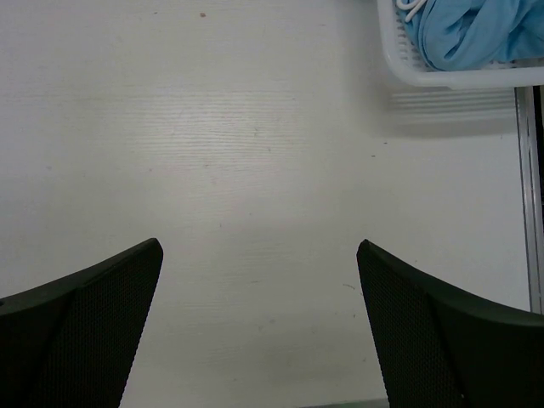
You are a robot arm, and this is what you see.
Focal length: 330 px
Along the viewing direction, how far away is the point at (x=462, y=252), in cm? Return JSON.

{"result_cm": 41.3}

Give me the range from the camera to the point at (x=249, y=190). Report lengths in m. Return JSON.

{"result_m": 0.397}

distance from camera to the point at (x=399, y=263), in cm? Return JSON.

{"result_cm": 11.5}

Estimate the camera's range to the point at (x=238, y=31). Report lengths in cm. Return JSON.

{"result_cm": 39.7}

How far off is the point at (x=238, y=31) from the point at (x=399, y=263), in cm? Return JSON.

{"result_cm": 37.6}

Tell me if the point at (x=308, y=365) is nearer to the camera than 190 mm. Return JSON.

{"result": false}

